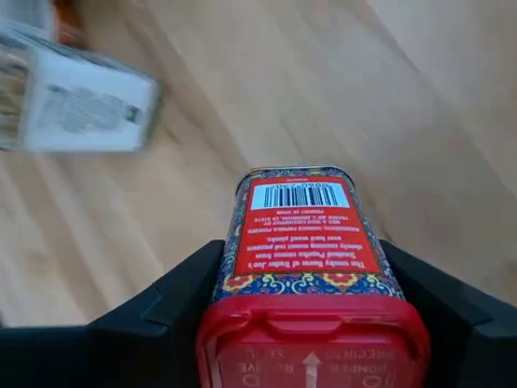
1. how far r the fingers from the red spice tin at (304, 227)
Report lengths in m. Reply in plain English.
Straight-line range from the fingertips to the red spice tin at (304, 227): 0.029 metres.
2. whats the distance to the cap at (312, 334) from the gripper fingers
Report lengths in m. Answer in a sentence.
From the end effector fingertips to the cap at (312, 334) it is 0.051 metres.
